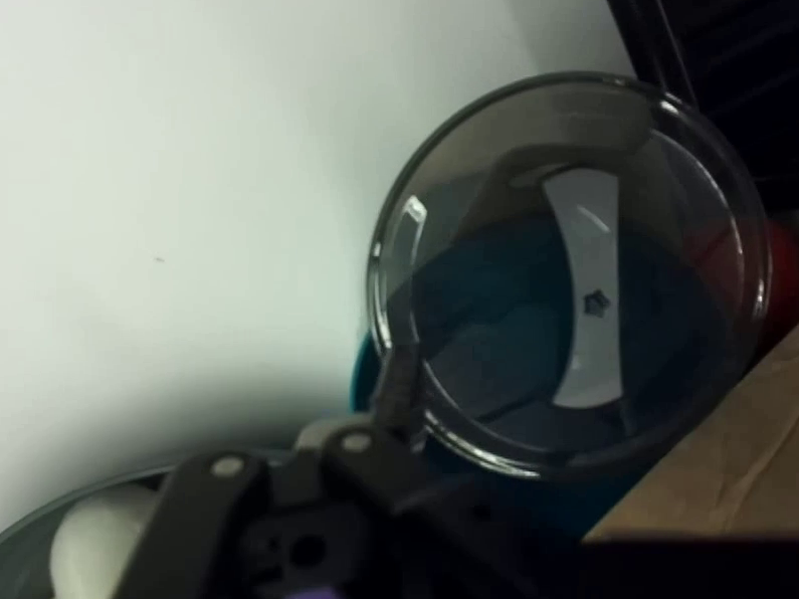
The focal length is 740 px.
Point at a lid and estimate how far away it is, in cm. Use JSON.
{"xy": [570, 260], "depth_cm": 18.9}
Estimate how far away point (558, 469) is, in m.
0.206
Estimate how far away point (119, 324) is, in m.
0.273
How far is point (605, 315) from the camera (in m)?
0.191
